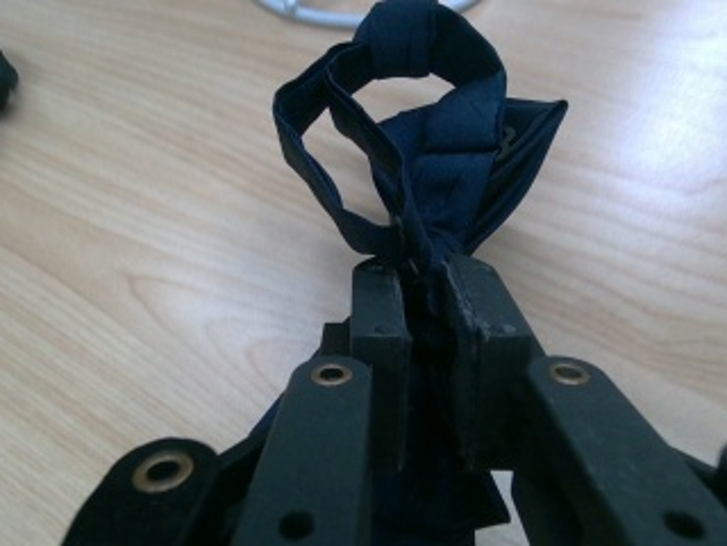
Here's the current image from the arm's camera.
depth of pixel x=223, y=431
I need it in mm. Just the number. 125
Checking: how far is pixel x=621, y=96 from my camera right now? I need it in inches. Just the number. 7.6
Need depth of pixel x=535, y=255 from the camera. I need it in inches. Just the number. 5.9
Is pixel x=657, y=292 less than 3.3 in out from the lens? No.
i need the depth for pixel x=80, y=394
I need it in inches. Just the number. 5.2
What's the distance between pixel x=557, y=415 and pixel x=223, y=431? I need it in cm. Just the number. 9.0
